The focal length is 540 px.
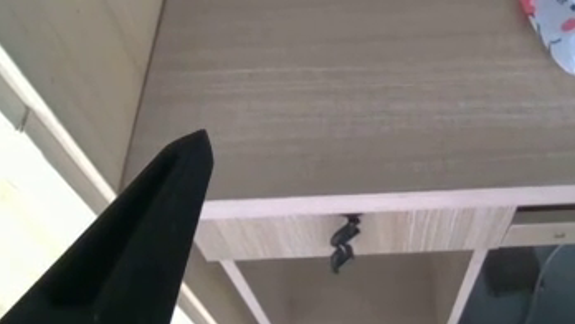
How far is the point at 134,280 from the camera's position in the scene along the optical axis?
0.09m

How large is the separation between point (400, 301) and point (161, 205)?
0.91 metres

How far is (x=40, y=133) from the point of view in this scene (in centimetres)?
34.5

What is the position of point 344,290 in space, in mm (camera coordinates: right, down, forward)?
(101, 230, 976)

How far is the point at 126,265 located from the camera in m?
0.09

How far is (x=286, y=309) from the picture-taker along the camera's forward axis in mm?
939

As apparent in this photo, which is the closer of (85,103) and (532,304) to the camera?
(85,103)

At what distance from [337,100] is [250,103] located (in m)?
0.07

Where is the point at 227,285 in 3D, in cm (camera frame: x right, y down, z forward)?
(-7.4, 15.4, 69.9)

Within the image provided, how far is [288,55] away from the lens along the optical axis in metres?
0.49

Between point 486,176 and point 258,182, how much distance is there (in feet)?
0.56

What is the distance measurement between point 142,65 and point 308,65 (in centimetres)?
13.8

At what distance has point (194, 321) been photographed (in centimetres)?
62.1

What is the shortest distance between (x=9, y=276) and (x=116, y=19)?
0.789 ft

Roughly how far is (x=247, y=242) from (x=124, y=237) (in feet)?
1.32

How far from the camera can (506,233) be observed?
48.9 centimetres

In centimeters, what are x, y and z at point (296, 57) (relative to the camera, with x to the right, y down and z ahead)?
(0.8, -9.0, 48.7)

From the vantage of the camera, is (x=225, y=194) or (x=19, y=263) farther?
(x=19, y=263)

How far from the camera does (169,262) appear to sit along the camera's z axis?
0.11m

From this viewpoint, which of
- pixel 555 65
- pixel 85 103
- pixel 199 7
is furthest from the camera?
pixel 199 7

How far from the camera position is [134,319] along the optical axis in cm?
9.3

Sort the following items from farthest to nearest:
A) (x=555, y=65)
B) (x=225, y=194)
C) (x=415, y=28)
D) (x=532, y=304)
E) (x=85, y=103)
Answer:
(x=532, y=304)
(x=415, y=28)
(x=555, y=65)
(x=225, y=194)
(x=85, y=103)

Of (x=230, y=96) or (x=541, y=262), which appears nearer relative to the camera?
(x=230, y=96)
